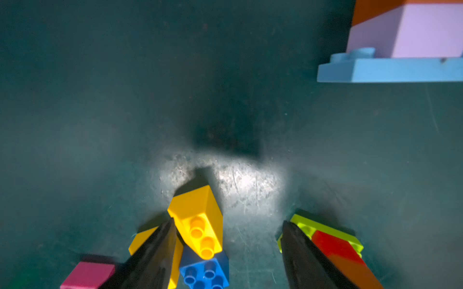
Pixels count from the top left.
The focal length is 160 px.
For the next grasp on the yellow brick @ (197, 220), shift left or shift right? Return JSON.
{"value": "left"}
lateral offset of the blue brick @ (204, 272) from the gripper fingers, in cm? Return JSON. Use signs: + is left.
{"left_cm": 1.8}
